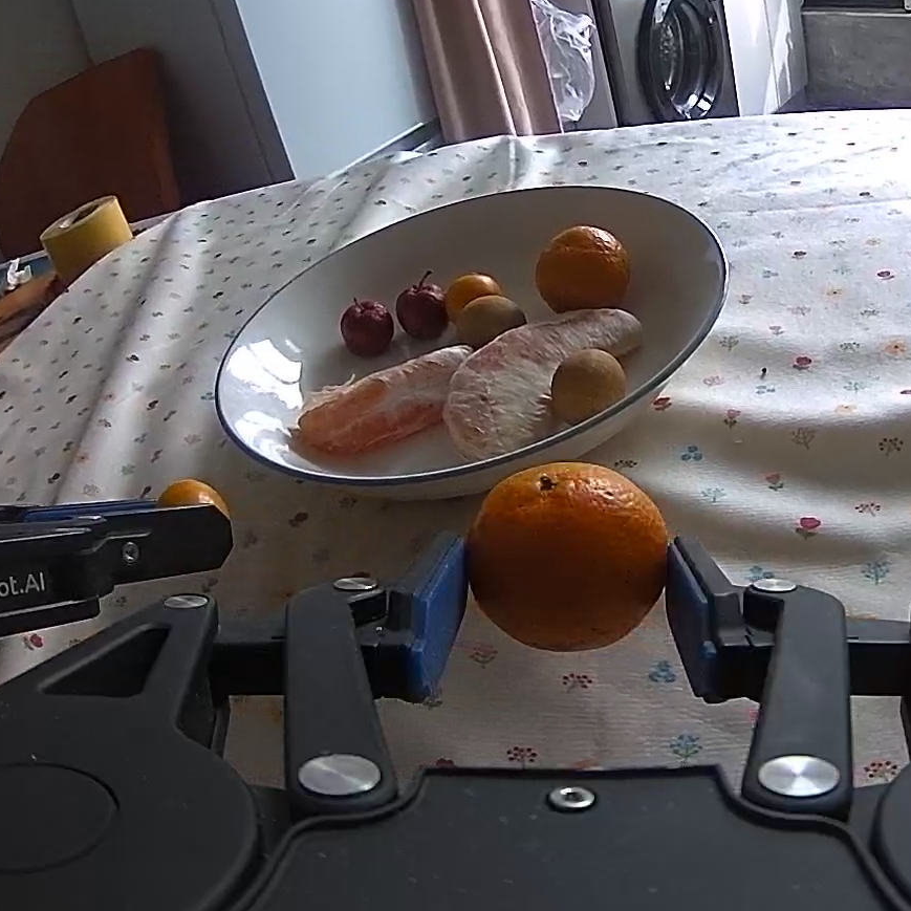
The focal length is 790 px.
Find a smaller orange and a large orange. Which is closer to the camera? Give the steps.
Smaller orange: pixel (475, 283), depth ≈ 33.1 cm
Large orange: pixel (568, 543), depth ≈ 13.1 cm
Depths: 13.1 < 33.1
Answer: large orange
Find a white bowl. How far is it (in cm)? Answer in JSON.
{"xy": [288, 354], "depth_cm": 32.8}
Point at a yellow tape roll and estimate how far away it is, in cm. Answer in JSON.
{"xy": [96, 226], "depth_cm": 56.3}
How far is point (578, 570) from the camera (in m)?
0.13
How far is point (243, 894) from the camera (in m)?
0.04
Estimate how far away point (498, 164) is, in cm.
52.9
